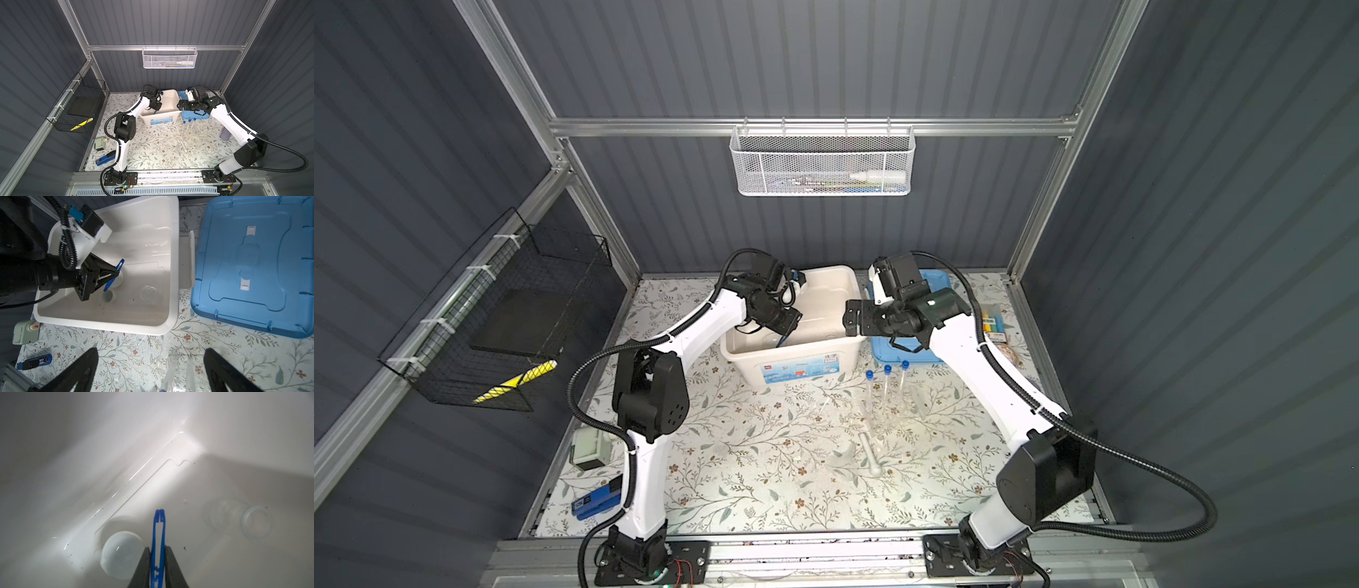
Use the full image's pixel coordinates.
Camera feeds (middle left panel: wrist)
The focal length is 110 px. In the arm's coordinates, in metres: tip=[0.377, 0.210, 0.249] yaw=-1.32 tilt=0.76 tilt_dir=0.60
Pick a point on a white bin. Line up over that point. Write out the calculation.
White bin: pixel (173, 264)
Spot straight below the gripper: (175, 330)
Error right in the picture ≈ 0.019 m
Error up in the picture ≈ 0.105 m
Picture right, in the arm's axes = (cos(yaw), sin(yaw)) = (cos(-1.32), sin(-1.32)) = (0.248, -0.969)
Picture up, in the arm's axes = (-sin(yaw), cos(yaw)) = (0.969, 0.248)
Move = error right · picture right + error up · picture up = 0.019 · (0.248, -0.969) + 0.105 · (0.969, 0.248) = (0.106, 0.008) m
Goal = tip + move = (0.377, 0.210) + (0.106, 0.008) = (0.483, 0.218) m
Length of the move = √(0.106² + 0.008²) = 0.106 m
Lined up before moving (within 0.02 m)? 0.106 ≥ 0.02, so no
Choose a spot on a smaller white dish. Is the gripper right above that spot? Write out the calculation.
Smaller white dish: pixel (108, 296)
Spot straight below the gripper: (175, 330)
Error right in the picture ≈ -0.205 m
Error up in the picture ≈ 0.099 m
Picture right, in the arm's axes = (cos(yaw), sin(yaw)) = (cos(-1.32), sin(-1.32)) = (0.248, -0.969)
Picture up, in the arm's axes = (-sin(yaw), cos(yaw)) = (0.969, 0.248)
Move = error right · picture right + error up · picture up = -0.205 · (0.248, -0.969) + 0.099 · (0.969, 0.248) = (0.045, 0.223) m
Goal = tip + move = (0.377, 0.210) + (0.045, 0.223) = (0.422, 0.433) m
Length of the move = √(0.045² + 0.223²) = 0.227 m
Lined up (within 0.02 m)? 0.227 ≥ 0.02, so no
